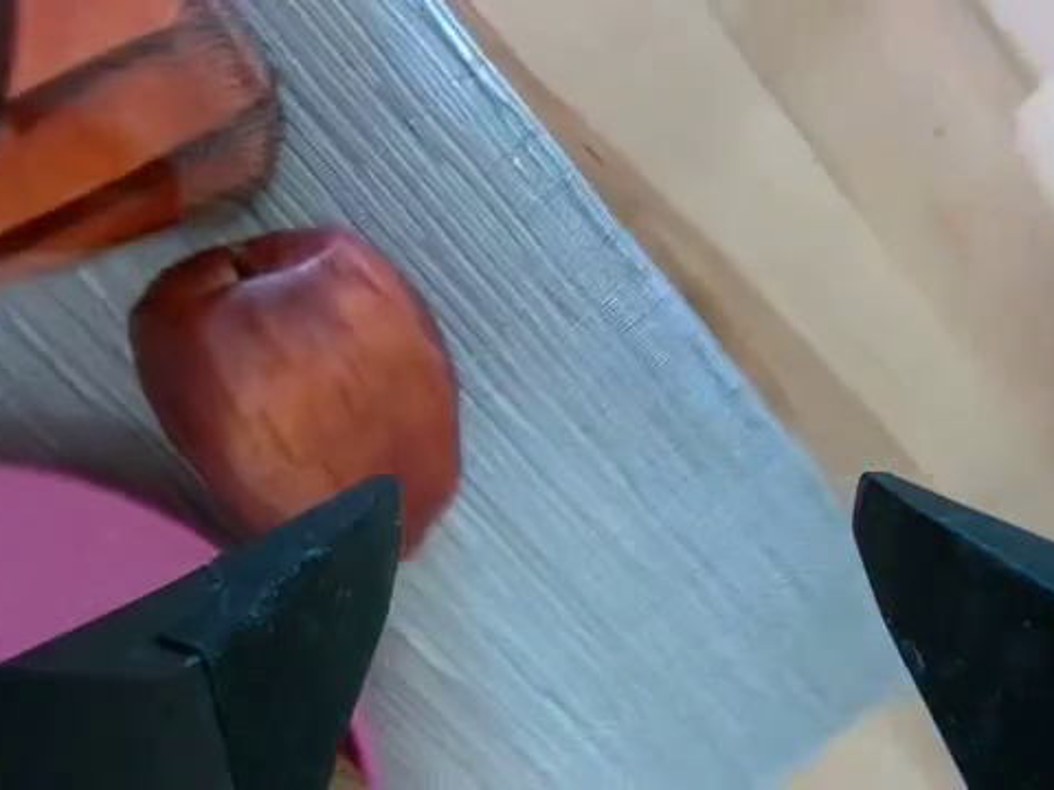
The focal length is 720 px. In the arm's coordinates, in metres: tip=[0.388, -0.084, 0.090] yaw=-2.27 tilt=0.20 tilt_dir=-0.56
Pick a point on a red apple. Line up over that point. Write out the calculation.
Red apple: pixel (297, 385)
Where the gripper would land: (625, 406)
Offset right in the image ≈ -0.063 m
Offset up in the image ≈ 0.015 m
Image right, in the arm's axes = (cos(yaw), sin(yaw)) = (cos(-2.27), sin(-2.27)) = (-0.644, -0.765)
Image up, in the arm's axes = (-sin(yaw), cos(yaw)) = (0.765, -0.644)
Move = offset right * image right + offset up * image up = -0.063 * (-0.644, -0.765) + 0.015 * (0.765, -0.644) = (0.052, 0.039) m
Goal = tip + move = (0.388, -0.084) + (0.052, 0.039) = (0.440, -0.045) m
Distance to move = sqrt(0.052^2 + 0.039^2) = 0.065 m
Lined up to begin with (within 0.02 m)? 0.065 >= 0.02, so no
